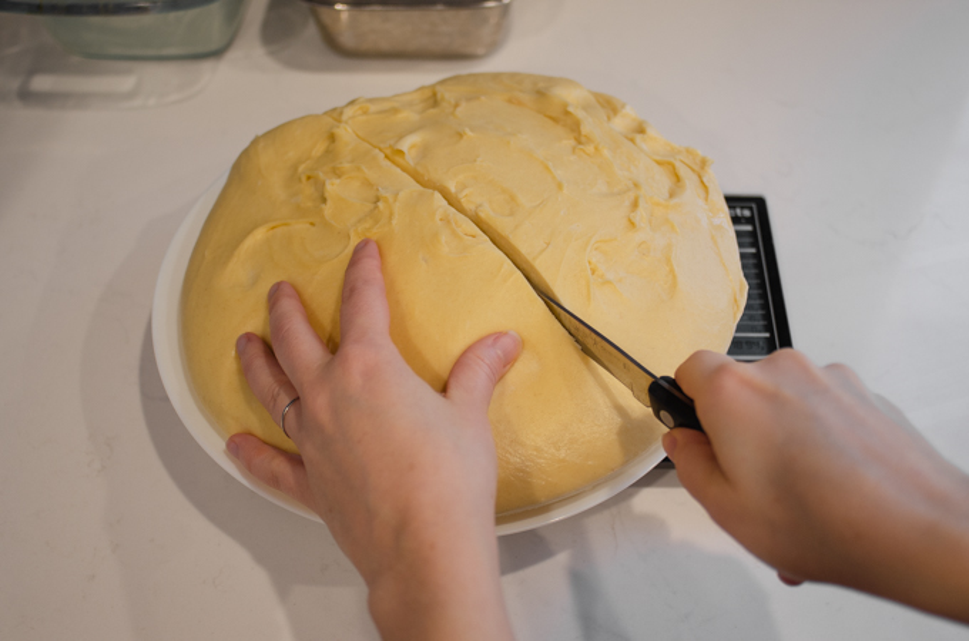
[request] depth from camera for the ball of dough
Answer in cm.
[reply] Around 37.8 centimeters.
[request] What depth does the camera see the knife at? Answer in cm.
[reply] Around 34.4 centimeters.
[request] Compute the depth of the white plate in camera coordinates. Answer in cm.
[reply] Around 40.2 centimeters.
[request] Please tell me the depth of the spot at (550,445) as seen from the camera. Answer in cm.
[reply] Around 37.0 centimeters.
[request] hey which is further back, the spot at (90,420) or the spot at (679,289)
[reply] The spot at (90,420).
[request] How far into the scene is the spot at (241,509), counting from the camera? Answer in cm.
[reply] Around 46.0 centimeters.
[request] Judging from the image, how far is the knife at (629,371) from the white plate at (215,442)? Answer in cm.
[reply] Around 23.8 centimeters.
